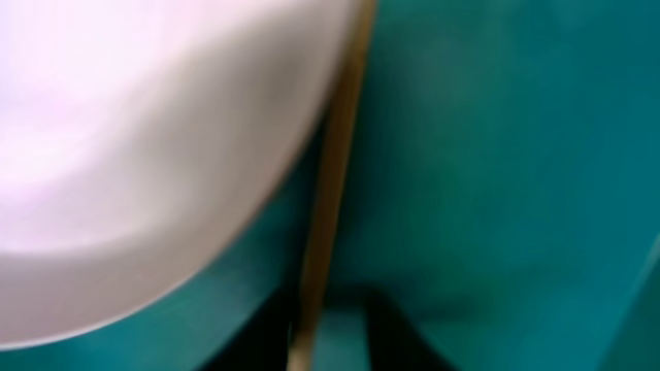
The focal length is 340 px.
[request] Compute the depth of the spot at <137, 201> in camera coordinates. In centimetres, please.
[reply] 8.2 cm.
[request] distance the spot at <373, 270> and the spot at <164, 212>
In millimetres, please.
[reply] 57 mm.
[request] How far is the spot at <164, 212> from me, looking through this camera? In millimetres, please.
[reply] 81 mm.
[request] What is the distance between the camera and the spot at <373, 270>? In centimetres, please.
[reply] 9.4 cm.
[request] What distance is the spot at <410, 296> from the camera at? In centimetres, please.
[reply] 9.6 cm.
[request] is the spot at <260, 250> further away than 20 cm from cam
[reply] No.
